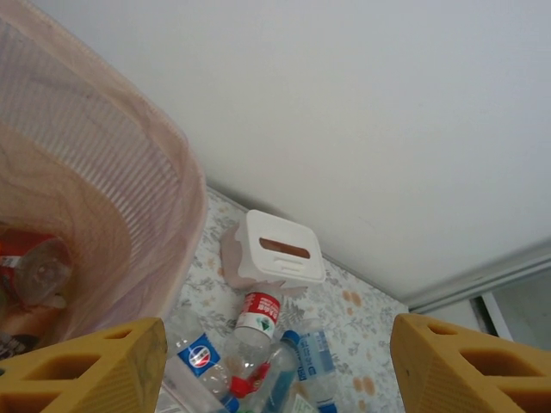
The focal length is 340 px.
1. What is the Euclidean distance between the surface at column 469, row 88 and the surface at column 538, row 137?
199 millimeters
2. Give me the range from the camera to the surface at column 337, row 225.
836 millimeters
3. From where this photo was taken, how far away is the surface at column 20, row 331?
311 millimeters
4. Estimate the distance between the camera and the surface at column 294, row 207.
793 millimeters
5. closer to camera: the surface at column 373, row 364 or the surface at column 469, row 88?
the surface at column 469, row 88
6. Measure how far the surface at column 488, row 125 and the surface at column 337, row 225 are from each other.
377 millimeters
